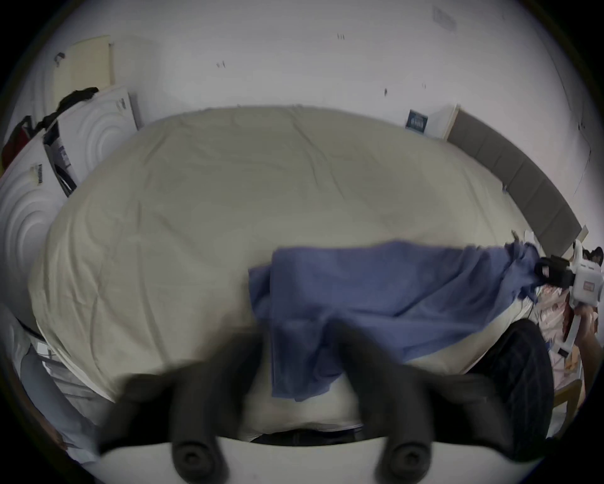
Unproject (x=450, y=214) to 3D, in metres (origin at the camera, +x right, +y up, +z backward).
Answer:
(0.310, 0.058, -0.287)

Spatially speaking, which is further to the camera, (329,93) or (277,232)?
(329,93)

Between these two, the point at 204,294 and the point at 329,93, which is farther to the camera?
the point at 329,93

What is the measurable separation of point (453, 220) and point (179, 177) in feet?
1.788

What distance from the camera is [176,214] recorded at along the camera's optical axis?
0.218m

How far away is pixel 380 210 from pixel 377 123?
0.762 meters

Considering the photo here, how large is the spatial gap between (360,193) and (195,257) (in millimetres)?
258

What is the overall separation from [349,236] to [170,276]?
0.221 meters

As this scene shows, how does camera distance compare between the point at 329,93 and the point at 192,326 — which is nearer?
the point at 192,326

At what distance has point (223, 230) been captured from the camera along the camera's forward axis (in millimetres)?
209

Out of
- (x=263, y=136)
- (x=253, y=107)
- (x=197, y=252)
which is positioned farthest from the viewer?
(x=253, y=107)

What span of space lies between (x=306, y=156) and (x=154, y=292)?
0.349 m

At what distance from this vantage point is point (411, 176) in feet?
1.169

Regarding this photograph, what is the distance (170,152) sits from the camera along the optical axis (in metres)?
0.343

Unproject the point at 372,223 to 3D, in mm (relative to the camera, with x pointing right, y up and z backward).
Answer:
(99, 27, -239)

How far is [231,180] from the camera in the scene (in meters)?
0.272

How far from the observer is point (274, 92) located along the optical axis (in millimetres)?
764

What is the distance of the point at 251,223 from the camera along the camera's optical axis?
21.9 cm

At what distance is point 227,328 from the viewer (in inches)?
5.64

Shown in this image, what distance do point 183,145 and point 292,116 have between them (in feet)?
1.370

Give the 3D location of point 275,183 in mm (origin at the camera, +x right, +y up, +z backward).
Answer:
(-43, 93, -272)

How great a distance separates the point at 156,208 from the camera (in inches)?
8.77

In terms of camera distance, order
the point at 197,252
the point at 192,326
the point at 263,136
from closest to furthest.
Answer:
the point at 192,326 < the point at 197,252 < the point at 263,136
